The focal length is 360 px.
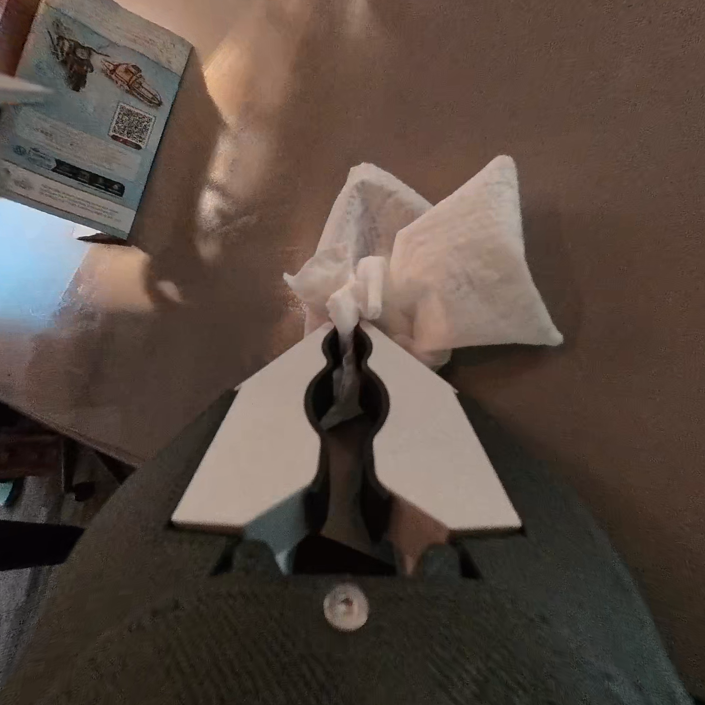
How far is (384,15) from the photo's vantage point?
0.19 m

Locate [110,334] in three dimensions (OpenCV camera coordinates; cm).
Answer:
(-17.1, -1.2, 25.6)

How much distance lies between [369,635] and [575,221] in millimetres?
133

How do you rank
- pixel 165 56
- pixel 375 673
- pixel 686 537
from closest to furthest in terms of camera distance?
pixel 375 673 → pixel 686 537 → pixel 165 56

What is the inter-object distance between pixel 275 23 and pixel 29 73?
163mm

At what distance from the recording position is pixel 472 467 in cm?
7.5

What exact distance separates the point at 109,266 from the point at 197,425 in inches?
10.23

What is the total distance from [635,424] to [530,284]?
0.05m

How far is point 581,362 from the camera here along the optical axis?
0.11 metres

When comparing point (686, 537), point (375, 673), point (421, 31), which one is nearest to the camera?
point (375, 673)

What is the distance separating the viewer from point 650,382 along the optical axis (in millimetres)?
104

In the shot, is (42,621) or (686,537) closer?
(42,621)

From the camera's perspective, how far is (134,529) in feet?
0.20

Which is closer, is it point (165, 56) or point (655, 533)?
point (655, 533)

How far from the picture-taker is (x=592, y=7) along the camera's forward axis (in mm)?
136

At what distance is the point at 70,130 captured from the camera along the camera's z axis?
250 millimetres

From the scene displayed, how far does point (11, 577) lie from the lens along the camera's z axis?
159.1 cm

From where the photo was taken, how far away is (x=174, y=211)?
25.0cm

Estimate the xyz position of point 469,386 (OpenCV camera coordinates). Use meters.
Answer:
(0.041, 0.012, 0.129)

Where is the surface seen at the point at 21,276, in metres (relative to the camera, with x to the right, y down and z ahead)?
(-0.335, -0.077, 0.366)

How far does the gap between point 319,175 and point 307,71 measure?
0.07 metres

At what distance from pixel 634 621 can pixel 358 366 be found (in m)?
0.09
